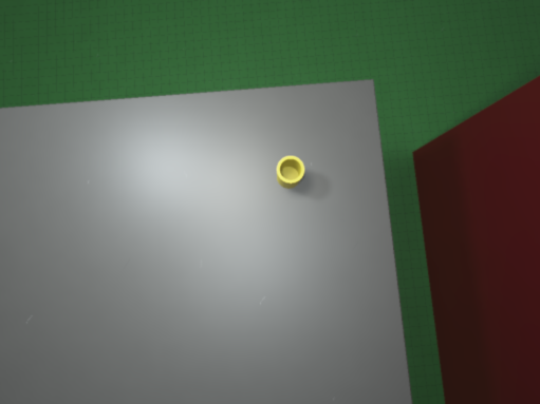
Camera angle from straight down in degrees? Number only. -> 6
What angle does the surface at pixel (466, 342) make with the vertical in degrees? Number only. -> 0
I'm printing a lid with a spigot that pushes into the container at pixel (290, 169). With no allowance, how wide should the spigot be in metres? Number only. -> 0.03
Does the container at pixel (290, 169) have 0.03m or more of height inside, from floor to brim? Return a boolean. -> True
